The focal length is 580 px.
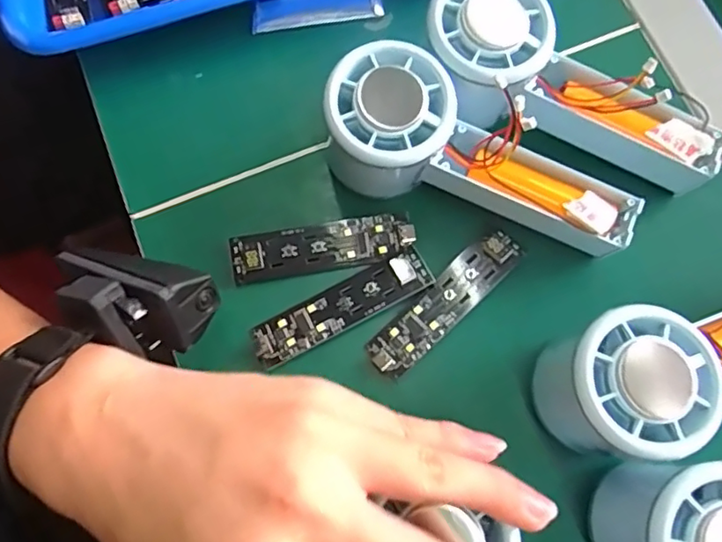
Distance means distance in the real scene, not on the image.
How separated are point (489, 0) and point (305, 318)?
0.17m

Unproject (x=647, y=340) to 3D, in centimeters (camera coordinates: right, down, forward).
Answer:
(11.0, 2.7, 22.3)

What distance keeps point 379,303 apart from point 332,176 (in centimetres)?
7.5

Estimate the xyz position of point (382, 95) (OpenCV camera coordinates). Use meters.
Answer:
(0.010, -0.077, 0.257)

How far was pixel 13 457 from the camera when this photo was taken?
20.1cm

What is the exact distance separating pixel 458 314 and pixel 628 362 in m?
0.08

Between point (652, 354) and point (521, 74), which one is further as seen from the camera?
point (521, 74)

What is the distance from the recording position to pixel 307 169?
1.023 feet

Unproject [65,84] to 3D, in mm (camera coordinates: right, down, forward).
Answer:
(-200, -127, 394)

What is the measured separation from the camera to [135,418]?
19.3cm

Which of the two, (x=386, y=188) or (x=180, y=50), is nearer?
(x=386, y=188)

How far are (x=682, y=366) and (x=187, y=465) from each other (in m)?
0.18

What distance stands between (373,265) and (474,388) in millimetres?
78

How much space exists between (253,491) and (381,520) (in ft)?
0.13

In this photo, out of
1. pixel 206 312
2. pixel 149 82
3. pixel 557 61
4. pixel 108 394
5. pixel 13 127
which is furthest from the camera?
pixel 13 127

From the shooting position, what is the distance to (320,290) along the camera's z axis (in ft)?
0.96

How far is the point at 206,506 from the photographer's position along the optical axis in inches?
6.60

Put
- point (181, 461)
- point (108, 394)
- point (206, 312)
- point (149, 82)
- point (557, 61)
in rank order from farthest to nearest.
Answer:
point (149, 82), point (557, 61), point (206, 312), point (108, 394), point (181, 461)

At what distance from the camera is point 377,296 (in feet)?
0.94

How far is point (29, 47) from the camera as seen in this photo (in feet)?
0.99

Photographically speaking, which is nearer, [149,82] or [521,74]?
[521,74]

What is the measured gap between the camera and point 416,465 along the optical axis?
188mm

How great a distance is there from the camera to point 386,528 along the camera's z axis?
0.554 ft
